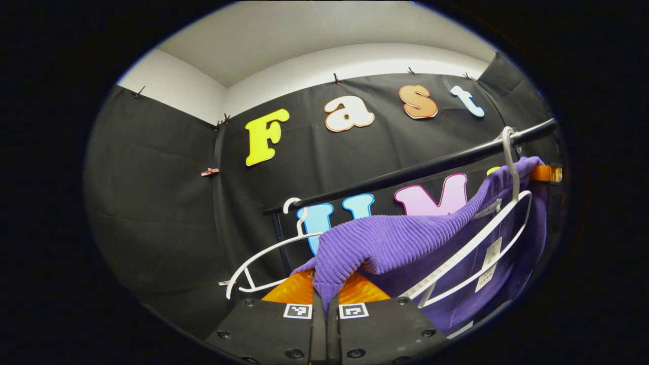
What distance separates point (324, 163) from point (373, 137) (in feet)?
0.80

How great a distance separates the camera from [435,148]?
0.55 meters

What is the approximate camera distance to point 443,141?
0.54m

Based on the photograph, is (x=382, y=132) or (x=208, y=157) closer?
(x=382, y=132)

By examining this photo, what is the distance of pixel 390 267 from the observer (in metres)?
0.10

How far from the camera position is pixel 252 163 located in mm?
748

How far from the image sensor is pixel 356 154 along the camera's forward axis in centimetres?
63.0

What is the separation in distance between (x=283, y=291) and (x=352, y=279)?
50 mm

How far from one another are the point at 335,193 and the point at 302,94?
0.80 meters

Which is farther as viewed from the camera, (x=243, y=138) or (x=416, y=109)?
(x=243, y=138)

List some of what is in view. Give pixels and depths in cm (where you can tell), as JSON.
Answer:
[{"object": "black rail", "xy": [416, 170], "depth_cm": 16.6}, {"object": "purple sweater", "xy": [405, 238], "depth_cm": 11.3}, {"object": "paper tag", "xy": [491, 256]}]

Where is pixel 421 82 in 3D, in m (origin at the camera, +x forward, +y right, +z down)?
(0.609, 0.546, -0.654)

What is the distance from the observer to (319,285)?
3.40 inches

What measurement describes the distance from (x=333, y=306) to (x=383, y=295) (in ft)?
0.11

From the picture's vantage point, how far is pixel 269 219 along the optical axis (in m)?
0.68

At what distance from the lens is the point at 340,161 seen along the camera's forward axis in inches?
25.25

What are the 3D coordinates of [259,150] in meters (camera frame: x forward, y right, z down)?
(0.751, -0.326, -0.201)
